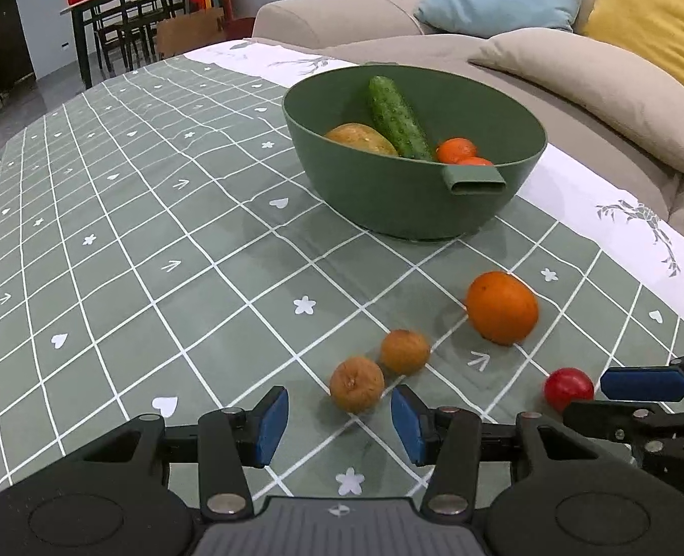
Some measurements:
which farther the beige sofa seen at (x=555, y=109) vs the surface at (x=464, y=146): the beige sofa seen at (x=555, y=109)
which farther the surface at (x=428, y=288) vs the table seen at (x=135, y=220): the table seen at (x=135, y=220)
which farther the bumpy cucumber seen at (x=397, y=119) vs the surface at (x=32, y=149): the surface at (x=32, y=149)
